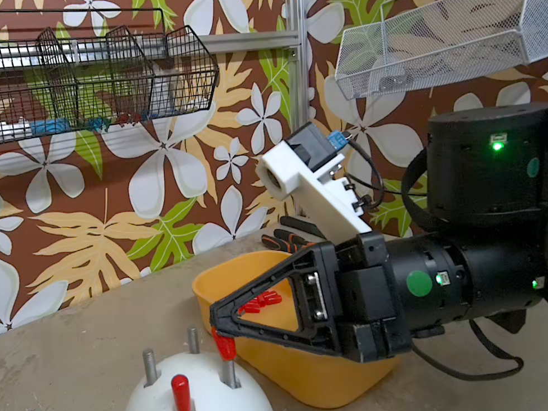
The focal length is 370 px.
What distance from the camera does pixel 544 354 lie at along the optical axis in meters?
0.47

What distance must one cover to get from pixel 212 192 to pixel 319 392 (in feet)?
1.73

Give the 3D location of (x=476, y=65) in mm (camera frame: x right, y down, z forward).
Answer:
(269, -180, 620)

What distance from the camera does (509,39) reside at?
559mm

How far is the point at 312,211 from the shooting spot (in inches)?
11.03

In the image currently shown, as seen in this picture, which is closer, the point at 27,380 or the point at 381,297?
the point at 381,297

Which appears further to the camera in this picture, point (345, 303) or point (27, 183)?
point (27, 183)

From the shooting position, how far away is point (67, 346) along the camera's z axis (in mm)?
468

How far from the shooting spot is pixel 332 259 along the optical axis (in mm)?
254

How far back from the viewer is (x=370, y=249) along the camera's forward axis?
234 mm

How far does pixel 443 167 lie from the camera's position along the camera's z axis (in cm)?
26.7

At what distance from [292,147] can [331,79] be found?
0.69 meters

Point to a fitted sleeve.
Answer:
[182, 391]

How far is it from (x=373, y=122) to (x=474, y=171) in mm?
636

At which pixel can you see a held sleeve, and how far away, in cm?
(223, 346), 24.9 cm

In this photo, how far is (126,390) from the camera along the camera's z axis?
0.39 m

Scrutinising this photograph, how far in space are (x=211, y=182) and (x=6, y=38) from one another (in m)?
0.46

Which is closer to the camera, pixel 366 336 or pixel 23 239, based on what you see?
pixel 366 336

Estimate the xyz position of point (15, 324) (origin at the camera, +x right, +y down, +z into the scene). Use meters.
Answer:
(-0.437, 0.190, 0.546)
